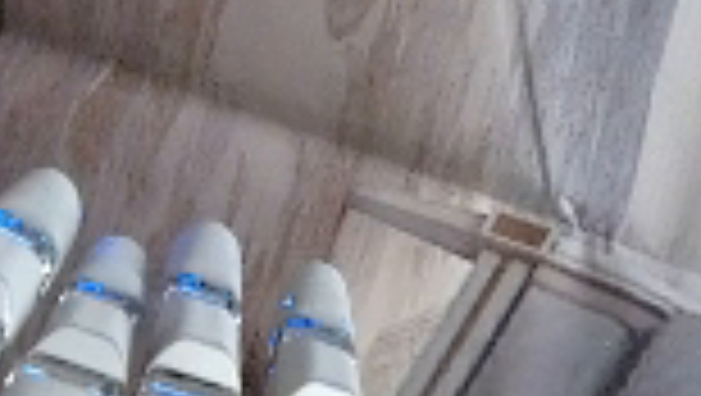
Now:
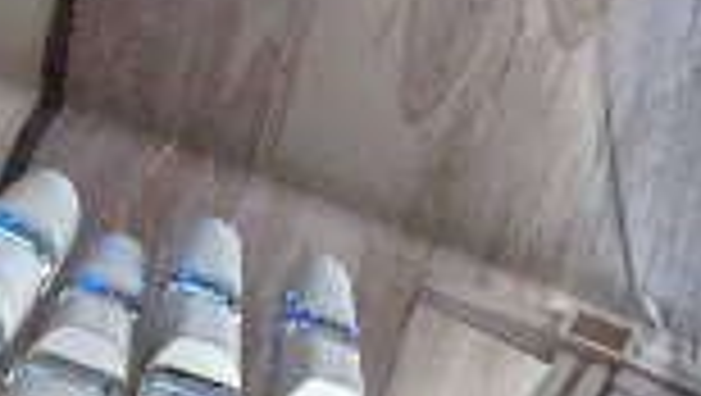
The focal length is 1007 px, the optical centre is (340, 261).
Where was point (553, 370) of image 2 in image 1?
[476, 268]
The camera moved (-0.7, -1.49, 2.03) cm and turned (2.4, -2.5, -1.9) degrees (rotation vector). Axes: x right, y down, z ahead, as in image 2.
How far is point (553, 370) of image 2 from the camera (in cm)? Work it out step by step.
Match in image 1: (476, 268)
Lens distortion: small, but non-square pixels can throw off triangulation
Depth by eye ≈ 34.0 cm
